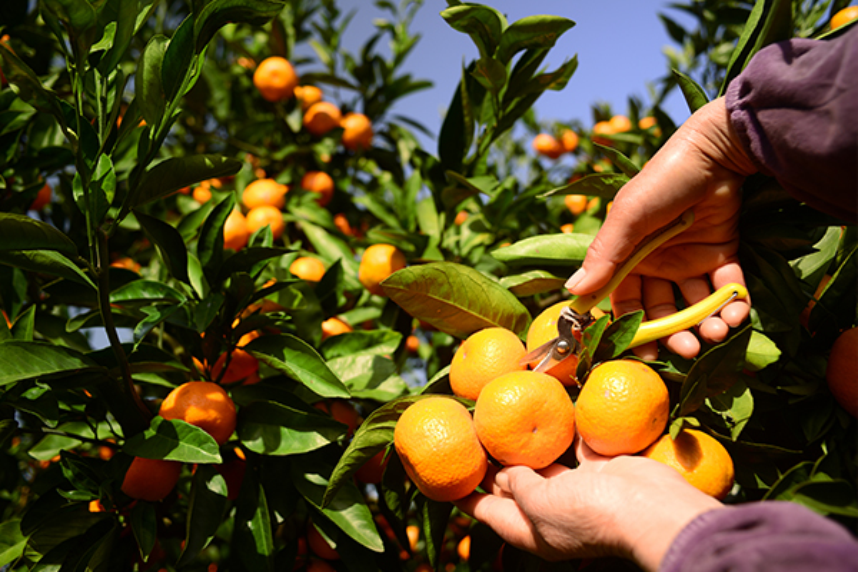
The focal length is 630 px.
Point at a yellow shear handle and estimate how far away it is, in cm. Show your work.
Location: (632, 262)
Edge pixels: (574, 311), (691, 210)
Size in the image = √((691 − 574)² + (311 − 210)²) = 155 px
Real size ≈ 9.9 cm
Distance from the camera = focal length × real size ÷ size in the image = 630 × 9.9 ÷ 155 = 40.2 cm
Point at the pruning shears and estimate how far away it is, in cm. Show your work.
Location: (651, 328)
Edge pixels: (522, 359), (740, 285)
Size in the image = √((740 − 522)² + (359 − 285)²) = 230 px
Real size ≈ 14.2 cm
Distance from the camera = focal length × real size ÷ size in the image = 630 × 14.2 ÷ 230 = 38.9 cm
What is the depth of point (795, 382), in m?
0.388
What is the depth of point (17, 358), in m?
0.378
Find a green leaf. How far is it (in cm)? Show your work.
Location: (455, 299)
Edge pixels: (383, 280), (529, 318)
Size in the image = √((529 − 383)² + (318 − 280)²) = 151 px
Real size ≈ 9.8 cm
Distance from the camera = focal length × real size ÷ size in the image = 630 × 9.8 ÷ 151 = 40.9 cm
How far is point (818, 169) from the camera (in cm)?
33.0
